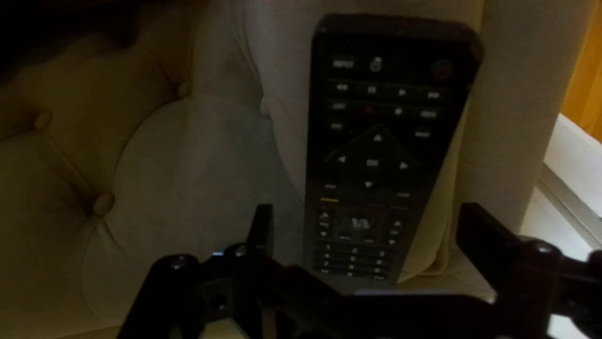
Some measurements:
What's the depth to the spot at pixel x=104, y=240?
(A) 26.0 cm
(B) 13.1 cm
A
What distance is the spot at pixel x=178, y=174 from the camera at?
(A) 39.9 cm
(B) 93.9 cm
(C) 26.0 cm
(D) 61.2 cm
C
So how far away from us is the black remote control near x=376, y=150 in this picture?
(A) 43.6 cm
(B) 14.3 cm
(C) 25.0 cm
B
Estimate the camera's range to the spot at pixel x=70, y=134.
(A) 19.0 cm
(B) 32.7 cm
B
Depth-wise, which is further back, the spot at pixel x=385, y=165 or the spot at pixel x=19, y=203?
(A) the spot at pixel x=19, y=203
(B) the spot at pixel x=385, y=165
A
